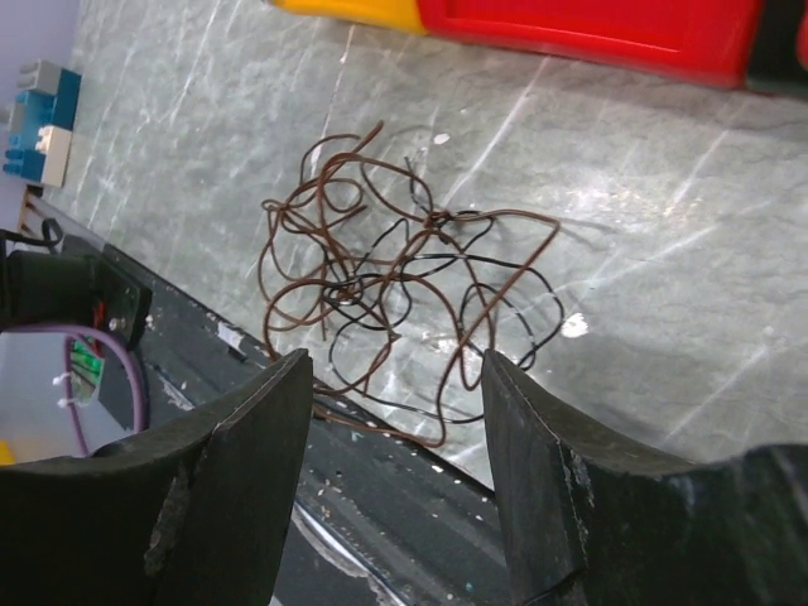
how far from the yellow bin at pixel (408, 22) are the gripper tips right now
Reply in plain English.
The yellow bin at pixel (408, 22) is located 145 mm from the end effector's fingertips.
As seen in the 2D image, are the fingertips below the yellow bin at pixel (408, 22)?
Yes.
